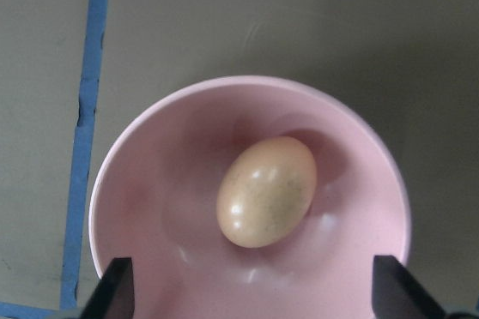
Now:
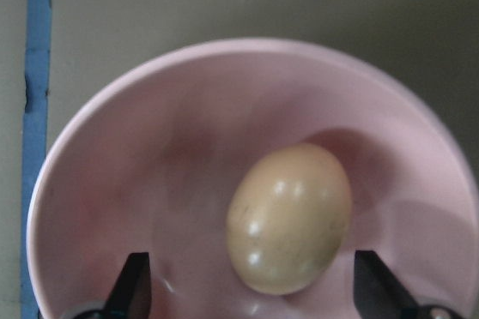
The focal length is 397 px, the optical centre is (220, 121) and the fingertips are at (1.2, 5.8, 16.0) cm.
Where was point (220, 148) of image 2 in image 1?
[218, 147]
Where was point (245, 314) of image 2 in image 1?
[232, 268]
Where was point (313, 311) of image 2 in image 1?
[284, 264]
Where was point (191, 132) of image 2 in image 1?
[201, 139]
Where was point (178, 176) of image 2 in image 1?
[189, 171]
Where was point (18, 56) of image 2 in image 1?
[75, 83]
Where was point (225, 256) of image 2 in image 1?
[216, 221]
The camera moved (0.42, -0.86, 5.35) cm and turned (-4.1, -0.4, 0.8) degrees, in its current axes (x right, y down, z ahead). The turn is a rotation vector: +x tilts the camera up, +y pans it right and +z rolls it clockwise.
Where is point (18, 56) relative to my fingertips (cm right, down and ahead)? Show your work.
Match in image 1: (75, 83)
Lens distortion: small
Corrected for the turn = (75, 83) rotated by (4.1, 0.4, -0.8) degrees = (76, 56)
Disparity in x = 76 - 18 = 58 px
Pixels from centre = 76 - 220 = -144 px
Depth = (focal length × move right - pixels from centre × move ahead) / disparity = (397 × 0.42 - (-144) × 5.35) / 58 = (166.74 - (-770.4)) / 58 = 937.14 / 58 = 16.2 cm
Right of the camera = (x - centre x) × depth / focal length = (18 - 220) × 16.2 / 397 = -8.2 cm
Down from the camera = (y - centre y) × depth / focal length = (56 - 121) × 16.2 / 397 = -2.7 cm
From the fingertips = (right, down, depth) - fingertips = (-8.2, -2.7, 16.2) - (1.2, 5.8, 16.0) = (-9.4, -8.5, 0.2) cm
If I closed now, would that point be between the fingertips? no
